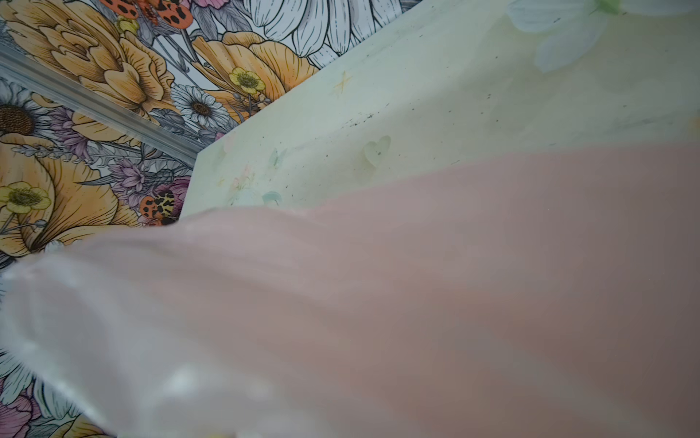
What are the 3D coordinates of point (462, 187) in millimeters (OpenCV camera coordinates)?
(97, -33, 198)

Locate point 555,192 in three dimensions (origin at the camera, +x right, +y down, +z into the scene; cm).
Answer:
(13.9, -2.4, 16.0)

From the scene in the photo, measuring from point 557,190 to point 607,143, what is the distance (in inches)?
1.38

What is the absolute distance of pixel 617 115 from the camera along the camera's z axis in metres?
0.151

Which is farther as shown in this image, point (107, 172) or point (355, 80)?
point (107, 172)

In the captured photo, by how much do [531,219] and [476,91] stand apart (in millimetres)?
118

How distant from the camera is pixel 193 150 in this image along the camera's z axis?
70.9cm

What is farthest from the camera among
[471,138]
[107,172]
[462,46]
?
[107,172]

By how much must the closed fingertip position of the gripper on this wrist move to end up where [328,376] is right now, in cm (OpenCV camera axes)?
(-1.0, 5.0, 9.0)

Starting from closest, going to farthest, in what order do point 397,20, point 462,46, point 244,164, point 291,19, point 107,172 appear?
point 462,46, point 397,20, point 291,19, point 244,164, point 107,172

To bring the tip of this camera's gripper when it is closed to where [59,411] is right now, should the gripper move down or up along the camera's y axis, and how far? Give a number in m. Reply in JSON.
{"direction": "down", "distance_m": 0.294}

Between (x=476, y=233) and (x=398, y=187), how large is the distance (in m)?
0.082

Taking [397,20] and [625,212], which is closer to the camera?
[625,212]

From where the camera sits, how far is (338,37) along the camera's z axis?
364 millimetres

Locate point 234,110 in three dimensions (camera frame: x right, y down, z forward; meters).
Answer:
(-0.241, -0.253, 0.545)

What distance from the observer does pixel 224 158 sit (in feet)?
1.786

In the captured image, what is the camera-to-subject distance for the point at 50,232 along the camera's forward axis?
51.1cm

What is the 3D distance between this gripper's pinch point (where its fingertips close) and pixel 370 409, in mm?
96

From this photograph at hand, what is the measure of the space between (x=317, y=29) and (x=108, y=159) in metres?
0.583

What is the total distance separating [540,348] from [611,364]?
2.9cm

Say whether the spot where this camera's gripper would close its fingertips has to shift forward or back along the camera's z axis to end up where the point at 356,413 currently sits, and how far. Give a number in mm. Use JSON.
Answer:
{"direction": "back", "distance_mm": 29}

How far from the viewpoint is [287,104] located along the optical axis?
16.67 inches

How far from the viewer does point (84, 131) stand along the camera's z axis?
0.558 m

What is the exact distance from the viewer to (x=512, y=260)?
165mm

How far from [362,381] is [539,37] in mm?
281

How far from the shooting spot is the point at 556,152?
0.166 m

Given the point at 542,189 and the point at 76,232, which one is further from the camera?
the point at 76,232
